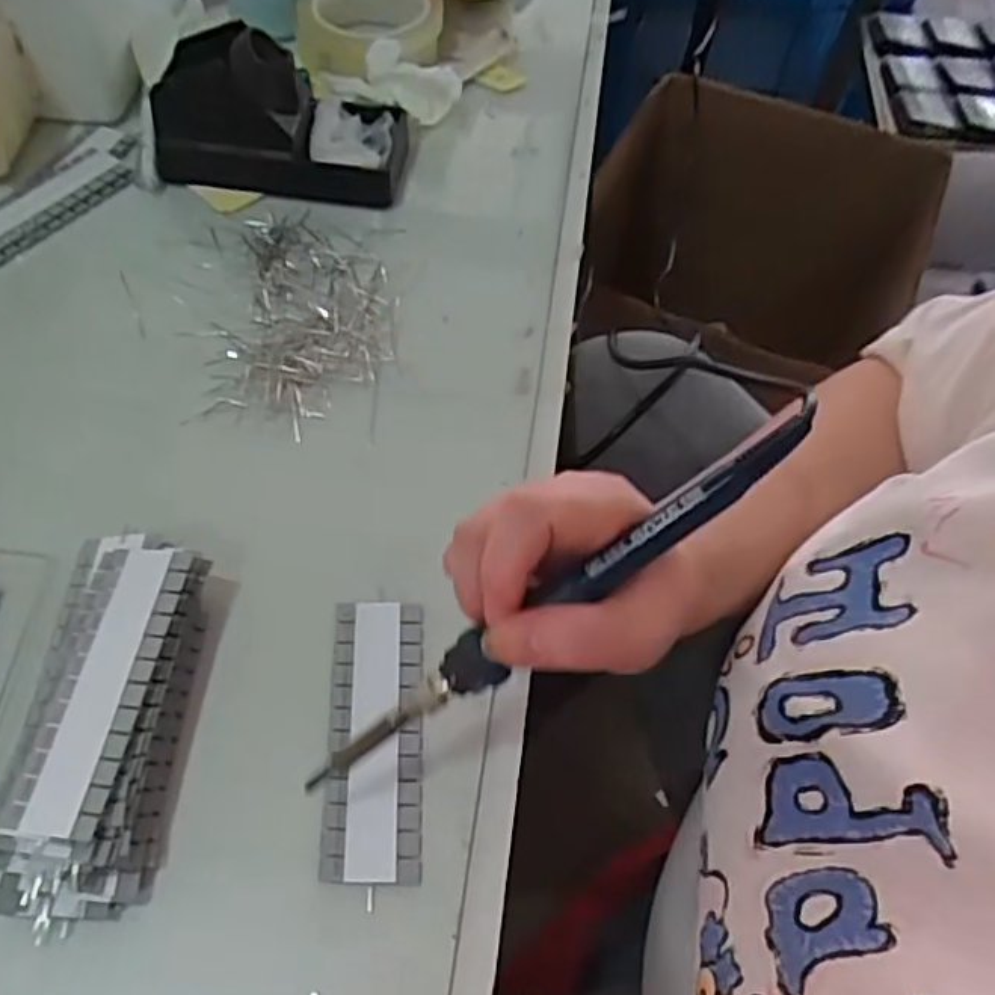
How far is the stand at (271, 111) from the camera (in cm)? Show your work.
Edge pixels: (150, 95), (408, 127)
Real size ≈ 16.3 cm
Size in the image = √((408 − 150)² + (127 − 95)²) = 260 px
Focal length ≈ 850 px
Depth = focal length × real size ÷ size in the image = 850 × 16.3 ÷ 260 = 53.3 cm
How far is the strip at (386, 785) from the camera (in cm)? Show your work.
Edge pixels: (378, 601), (368, 892)
Real size ≈ 12.6 cm
Size in the image = √((378 − 368)² + (892 − 601)²) = 291 px
Depth = focal length × real size ÷ size in the image = 850 × 12.6 ÷ 291 = 36.8 cm
